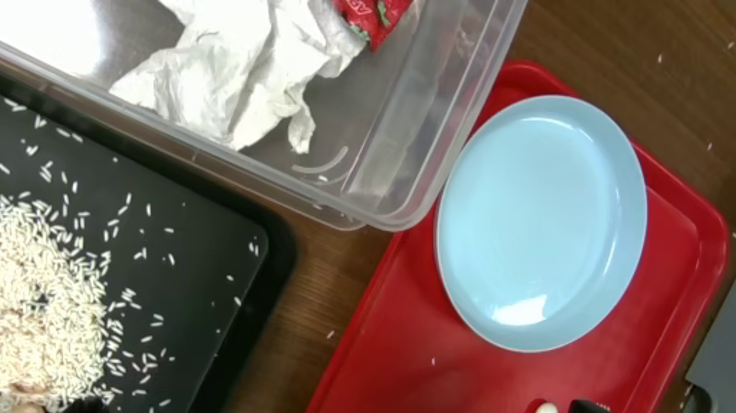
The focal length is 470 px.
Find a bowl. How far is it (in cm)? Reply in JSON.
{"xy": [543, 210], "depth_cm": 35.3}
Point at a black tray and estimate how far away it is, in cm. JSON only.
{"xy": [233, 243], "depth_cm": 28.9}
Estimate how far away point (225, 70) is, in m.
0.243
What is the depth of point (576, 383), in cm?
39.1
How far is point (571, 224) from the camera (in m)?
0.364
